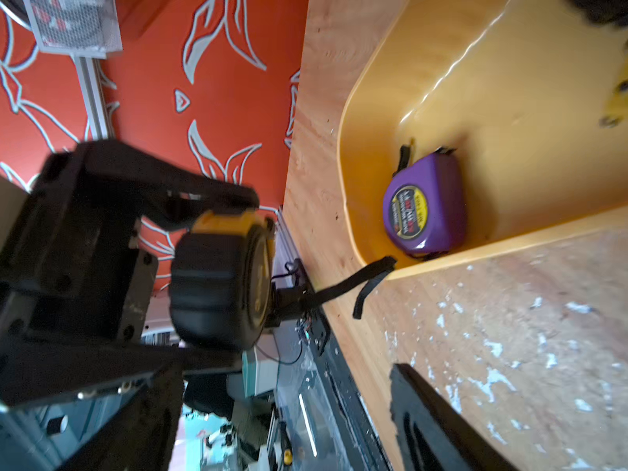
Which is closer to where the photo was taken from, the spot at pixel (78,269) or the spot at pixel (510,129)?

the spot at pixel (78,269)

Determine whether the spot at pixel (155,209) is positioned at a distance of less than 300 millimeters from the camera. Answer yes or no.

yes

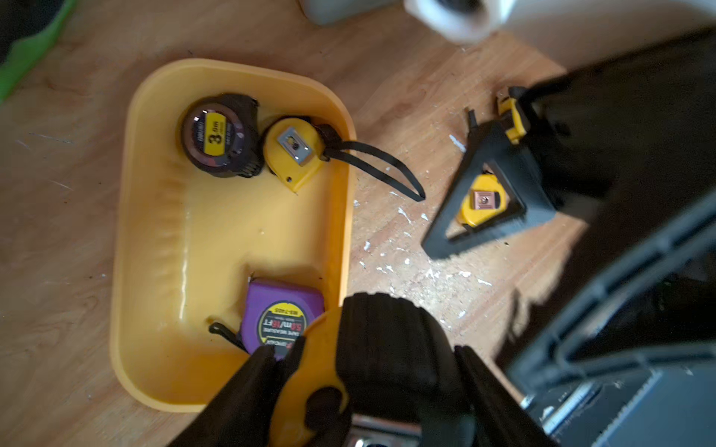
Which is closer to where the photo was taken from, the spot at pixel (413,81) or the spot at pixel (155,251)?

the spot at pixel (155,251)

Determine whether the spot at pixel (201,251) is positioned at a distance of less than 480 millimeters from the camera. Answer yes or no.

yes

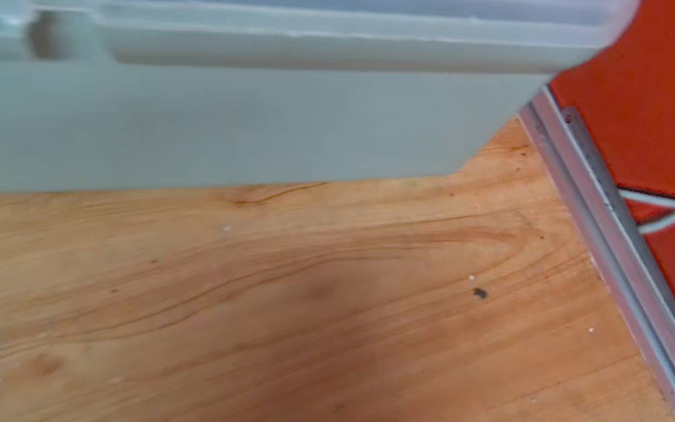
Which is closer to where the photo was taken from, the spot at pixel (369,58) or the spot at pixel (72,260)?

the spot at pixel (369,58)

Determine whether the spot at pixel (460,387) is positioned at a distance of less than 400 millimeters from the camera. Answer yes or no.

yes

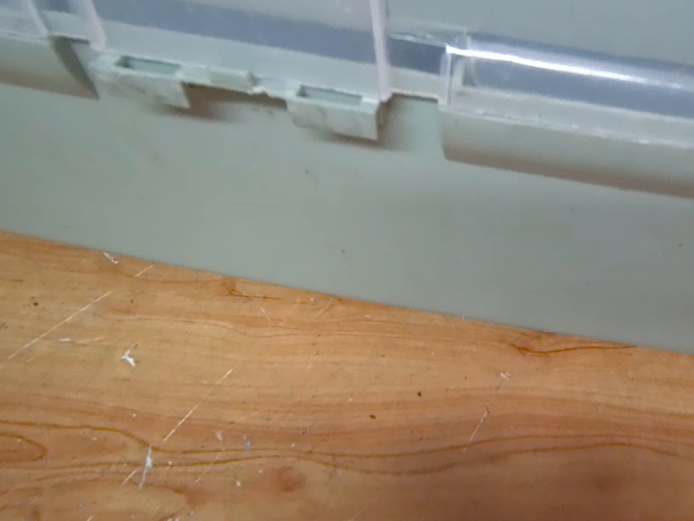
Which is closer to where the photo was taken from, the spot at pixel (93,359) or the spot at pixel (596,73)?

the spot at pixel (596,73)

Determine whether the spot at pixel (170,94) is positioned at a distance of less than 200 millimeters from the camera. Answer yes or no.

yes

